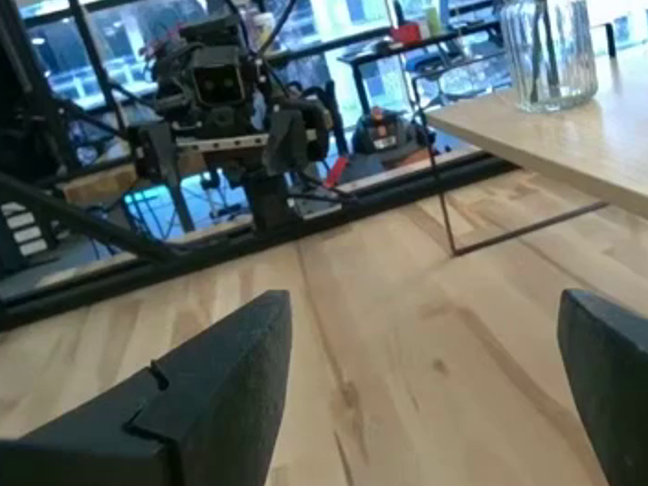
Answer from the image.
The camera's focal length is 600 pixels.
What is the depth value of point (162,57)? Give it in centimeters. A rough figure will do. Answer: Around 61 cm.
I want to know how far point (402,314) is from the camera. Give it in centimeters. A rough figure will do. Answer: Depth: 51 cm.
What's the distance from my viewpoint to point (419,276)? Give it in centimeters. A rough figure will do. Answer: 57 cm or so.
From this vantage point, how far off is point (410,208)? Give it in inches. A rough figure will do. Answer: Roughly 30 in.
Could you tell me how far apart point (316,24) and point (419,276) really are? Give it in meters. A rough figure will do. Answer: Somewhere around 4.06 m.
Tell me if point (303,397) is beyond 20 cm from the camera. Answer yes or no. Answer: Yes.
